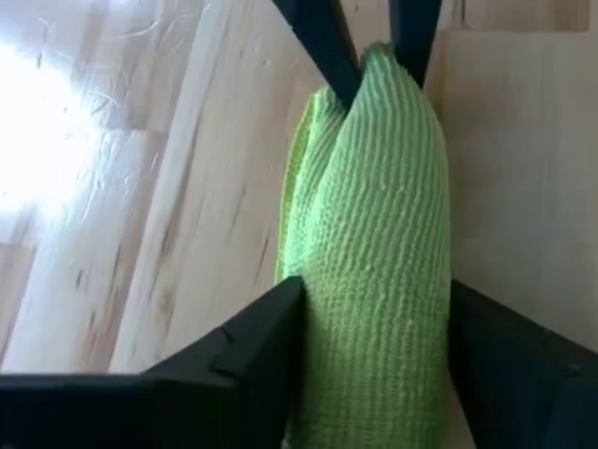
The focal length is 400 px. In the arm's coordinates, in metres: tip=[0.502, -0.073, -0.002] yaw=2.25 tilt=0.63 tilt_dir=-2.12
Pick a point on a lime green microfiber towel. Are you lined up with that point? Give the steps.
Lime green microfiber towel: pixel (375, 212)
Going straight down, the gripper lands at: (378, 298)
Offset right in the image ≈ 0.004 m
Offset up in the image ≈ 0.017 m
Image right, in the arm's axes = (cos(yaw), sin(yaw)) = (cos(2.25), sin(2.25)) = (-0.628, 0.778)
Image up, in the arm's axes = (-sin(yaw), cos(yaw)) = (-0.778, -0.628)
Move = offset right × image right + offset up × image up = 0.004 × (-0.628, 0.778) + 0.017 × (-0.778, -0.628) = (-0.016, -0.008) m
New position = tip + move = (0.502, -0.073) + (-0.016, -0.008) = (0.486, -0.081) m
Length of the move = √((-0.016)² + (-0.008)²) = 0.018 m
Lined up (within 0.02 m)? 0.018 < 0.02, so yes
